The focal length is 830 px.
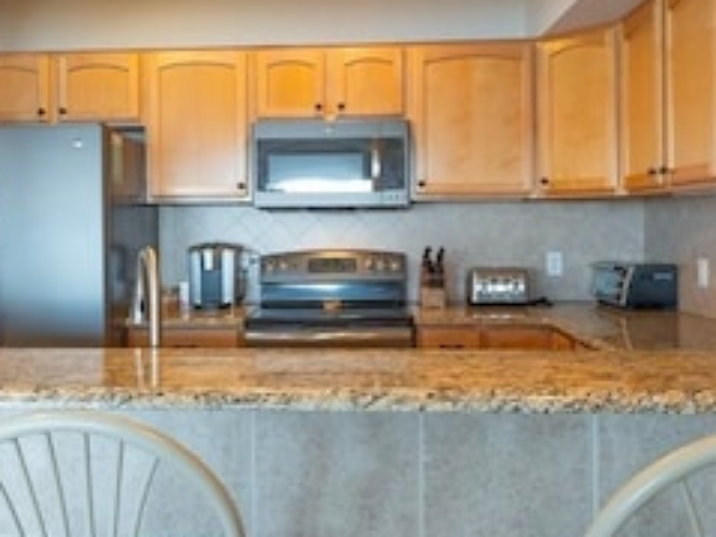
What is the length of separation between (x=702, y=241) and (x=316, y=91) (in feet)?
5.55

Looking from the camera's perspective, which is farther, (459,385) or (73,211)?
(73,211)

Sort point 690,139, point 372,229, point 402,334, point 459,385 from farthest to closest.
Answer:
point 372,229
point 402,334
point 690,139
point 459,385

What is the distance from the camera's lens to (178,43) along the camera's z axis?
377 centimetres

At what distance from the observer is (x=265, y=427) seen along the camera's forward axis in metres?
1.41

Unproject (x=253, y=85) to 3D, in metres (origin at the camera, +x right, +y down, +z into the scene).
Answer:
(-0.47, -0.81, 3.60)

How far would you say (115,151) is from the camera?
10.3ft

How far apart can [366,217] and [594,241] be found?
1.06m

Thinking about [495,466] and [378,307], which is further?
[378,307]

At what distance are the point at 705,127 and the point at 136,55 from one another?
2356 millimetres

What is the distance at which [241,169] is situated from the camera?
11.9ft

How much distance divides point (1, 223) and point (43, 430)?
225 cm

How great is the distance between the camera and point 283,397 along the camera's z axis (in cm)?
117

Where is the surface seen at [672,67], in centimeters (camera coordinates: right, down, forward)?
(105, -68, 280)

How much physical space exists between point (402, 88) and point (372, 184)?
0.45 m

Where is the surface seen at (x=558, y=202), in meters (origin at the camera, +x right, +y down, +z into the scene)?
(0.92, -0.31, 3.88)

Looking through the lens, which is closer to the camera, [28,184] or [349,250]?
[28,184]

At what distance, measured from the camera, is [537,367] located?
1.38 meters

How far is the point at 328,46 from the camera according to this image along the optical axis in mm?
3632

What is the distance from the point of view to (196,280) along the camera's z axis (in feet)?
12.2

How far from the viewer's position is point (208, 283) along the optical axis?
3724mm

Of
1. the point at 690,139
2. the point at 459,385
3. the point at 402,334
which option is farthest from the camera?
the point at 402,334

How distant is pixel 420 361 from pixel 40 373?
0.64 m
